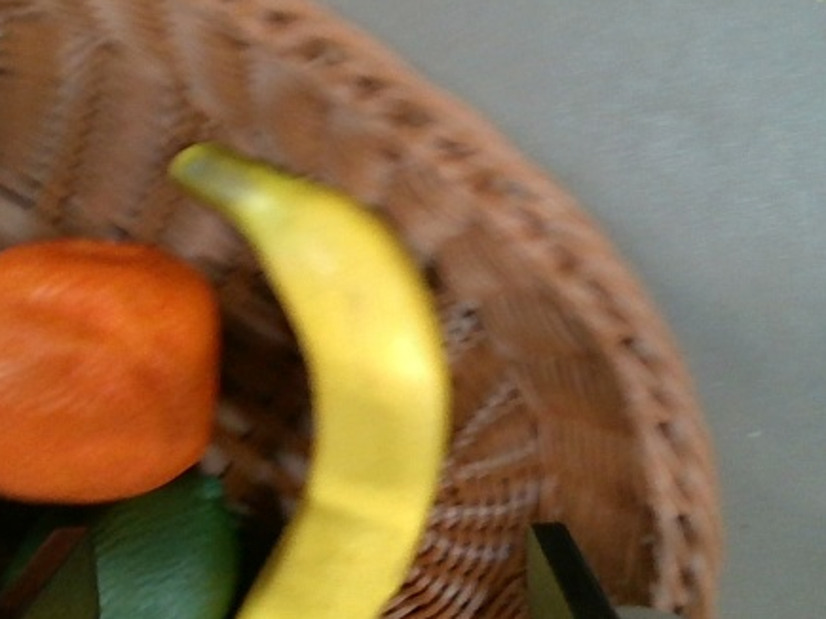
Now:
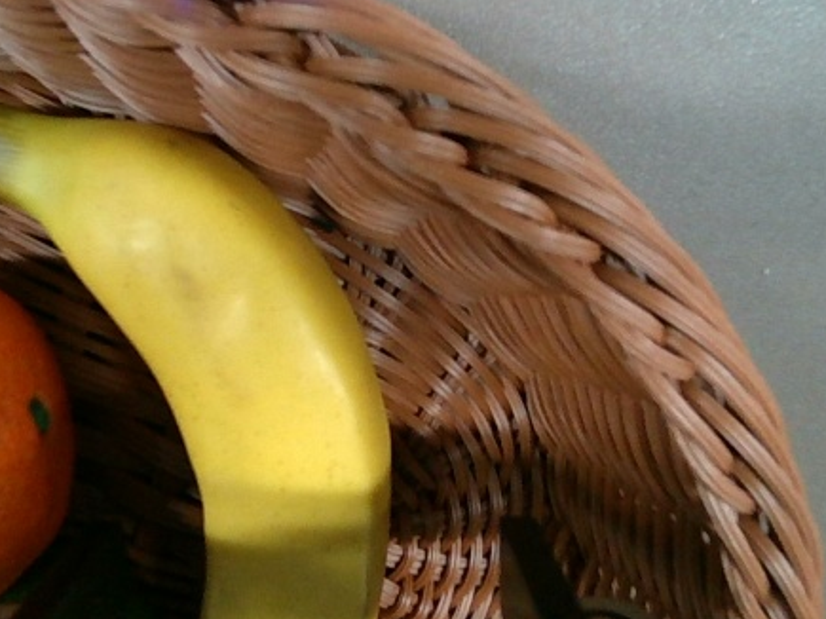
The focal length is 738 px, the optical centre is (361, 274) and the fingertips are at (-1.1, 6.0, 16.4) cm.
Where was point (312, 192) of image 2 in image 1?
[435, 259]
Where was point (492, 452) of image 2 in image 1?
[504, 470]
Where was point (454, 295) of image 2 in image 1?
[509, 350]
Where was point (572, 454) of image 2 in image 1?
[561, 479]
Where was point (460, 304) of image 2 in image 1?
[510, 358]
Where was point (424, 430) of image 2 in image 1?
[461, 442]
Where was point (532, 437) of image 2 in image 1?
[536, 464]
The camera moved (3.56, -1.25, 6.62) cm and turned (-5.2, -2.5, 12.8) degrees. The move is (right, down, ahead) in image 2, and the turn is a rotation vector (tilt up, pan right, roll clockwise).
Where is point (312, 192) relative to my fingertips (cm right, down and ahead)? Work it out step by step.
In image 1: (435, 259)
Lens distortion: small
Without the rotation = (435, 259) rotated by (5.2, 2.5, -12.8) degrees = (455, 172)
Shift in x = 455 - 312 = 143 px
Pixels from centre = 455 - 361 = 94 px
Depth = (focal length · move right - pixels from centre · move ahead) / shift = (738 · 3.56 - 94 · 6.62) / 143 = (2627.28 - 622.28) / 143 = 2005 / 143 = 14.0 cm
Right of the camera = (x - centre x) · depth / focal length = (312 - 361) · 14.0 / 738 = -0.9 cm
Down from the camera = (y - centre y) · depth / focal length = (192 - 274) · 14.0 / 738 = -1.6 cm
Offset = (right, down, depth) - fingertips = (-0.9, -1.6, 14.0) - (-1.1, 6.0, 16.4) = (0.2, -7.6, -2.4) cm
Between the fingers? no
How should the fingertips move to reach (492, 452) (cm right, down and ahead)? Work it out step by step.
In image 1: (504, 470)
Lens distortion: small
Without the rotation = (504, 470) rotated by (5.2, 2.5, -12.8) degrees = (567, 362)
Shift in y = 362 - 452 = -90 px
Pixels from centre = 362 - 274 = 88 px
Depth = (focal length · move down - pixels from centre · move ahead) / shift = (738 · (-1.25) - 88 · 6.62) / (-90) = (-922.5 - 582.56) / (-90) = -1505.06 / (-90) = 16.7 cm
Right of the camera = (x - centre x) · depth / focal length = (492 - 361) · 16.7 / 738 = 3.0 cm
Down from the camera = (y - centre y) · depth / focal length = (452 - 274) · 16.7 / 738 = 4.0 cm
Offset = (right, down, depth) - fingertips = (3.0, 4.0, 16.7) - (-1.1, 6.0, 16.4) = (4.1, -2.0, 0.3) cm
Between the fingers? no
